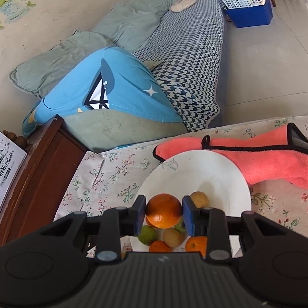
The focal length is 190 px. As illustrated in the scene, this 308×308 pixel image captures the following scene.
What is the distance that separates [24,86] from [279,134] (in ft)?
2.887

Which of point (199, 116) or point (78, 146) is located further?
point (78, 146)

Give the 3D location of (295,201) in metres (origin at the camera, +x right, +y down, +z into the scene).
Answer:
(0.183, 0.062, 0.192)

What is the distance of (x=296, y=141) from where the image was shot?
0.650 ft

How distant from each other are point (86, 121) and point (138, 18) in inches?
39.67

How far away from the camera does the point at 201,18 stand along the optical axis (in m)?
0.824

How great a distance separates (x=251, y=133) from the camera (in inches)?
11.67

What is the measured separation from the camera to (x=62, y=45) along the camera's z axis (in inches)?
33.01

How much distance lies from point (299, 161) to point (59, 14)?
139.6 cm

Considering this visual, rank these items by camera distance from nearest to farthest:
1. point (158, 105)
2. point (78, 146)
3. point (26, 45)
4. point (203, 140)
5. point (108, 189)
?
point (203, 140) → point (158, 105) → point (108, 189) → point (78, 146) → point (26, 45)

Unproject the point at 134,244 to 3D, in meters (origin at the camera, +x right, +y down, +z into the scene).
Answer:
(-0.034, 0.150, 0.292)

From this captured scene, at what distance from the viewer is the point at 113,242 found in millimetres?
66

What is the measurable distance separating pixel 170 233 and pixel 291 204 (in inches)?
6.62

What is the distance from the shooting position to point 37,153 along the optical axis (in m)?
0.435

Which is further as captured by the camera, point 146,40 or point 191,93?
point 146,40

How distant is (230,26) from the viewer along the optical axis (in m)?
1.378

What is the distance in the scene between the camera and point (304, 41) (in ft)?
2.451

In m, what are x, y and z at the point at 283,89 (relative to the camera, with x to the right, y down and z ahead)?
(0.587, -0.297, 0.684)

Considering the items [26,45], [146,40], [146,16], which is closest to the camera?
[26,45]

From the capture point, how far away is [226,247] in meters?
0.060

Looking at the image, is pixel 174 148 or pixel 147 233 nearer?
pixel 147 233

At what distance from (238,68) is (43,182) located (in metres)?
1.106

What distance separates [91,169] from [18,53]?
0.787 meters
